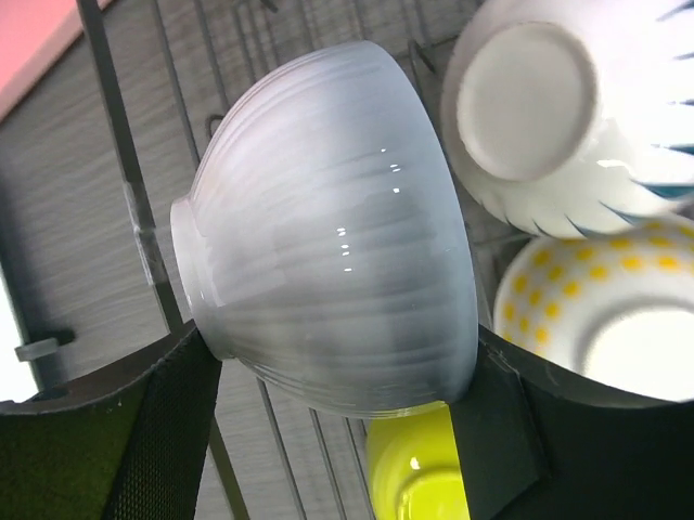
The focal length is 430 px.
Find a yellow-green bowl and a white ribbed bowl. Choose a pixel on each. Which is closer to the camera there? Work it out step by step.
Yellow-green bowl: at (418, 477), depth: about 20.5 cm
White ribbed bowl: at (331, 222), depth: about 9.2 cm
Compare the depths: 9.2 < 20.5
Closer to the camera: white ribbed bowl
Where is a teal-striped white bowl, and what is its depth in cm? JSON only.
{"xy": [553, 119], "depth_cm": 13.9}
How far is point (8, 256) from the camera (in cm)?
36.8
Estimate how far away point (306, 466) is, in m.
0.315
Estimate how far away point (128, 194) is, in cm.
17.7
